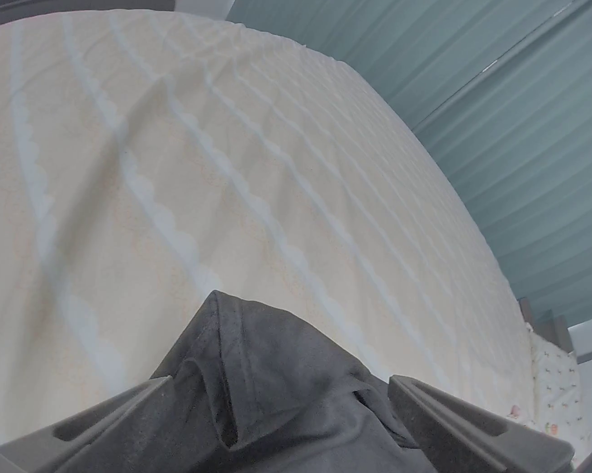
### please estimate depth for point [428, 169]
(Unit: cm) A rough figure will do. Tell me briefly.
The estimated depth of point [428, 169] from the camera is 76 cm.

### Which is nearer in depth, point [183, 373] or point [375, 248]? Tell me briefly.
Between point [183, 373] and point [375, 248], the one that comes first in depth is point [183, 373].

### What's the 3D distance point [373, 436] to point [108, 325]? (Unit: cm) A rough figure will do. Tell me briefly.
A straight line from point [373, 436] to point [108, 325] would be 21 cm long.

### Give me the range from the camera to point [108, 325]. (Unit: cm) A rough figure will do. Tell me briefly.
The z-distance from the camera to point [108, 325] is 10 cm.

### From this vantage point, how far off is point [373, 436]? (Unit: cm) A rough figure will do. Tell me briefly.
Relative to the camera, point [373, 436] sits at a depth of 15 cm.

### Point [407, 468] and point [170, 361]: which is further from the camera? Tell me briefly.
Checking point [407, 468] against point [170, 361], the farther from the camera turns out to be point [407, 468].

